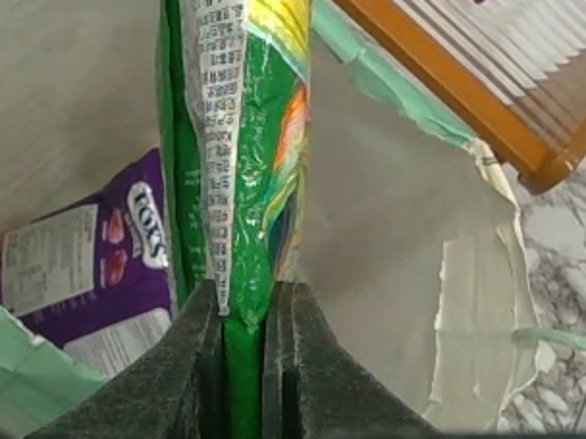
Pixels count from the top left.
**Tell which is farther away: pixel 101,332 or pixel 523,282.**
Pixel 101,332.

**how far past pixel 322,324 is pixel 41,251, depth-wise
Roughly is fine.**
11in.

**Checking: how far is pixel 187,118 from my camera right now? Roughly is fine.**
6in.

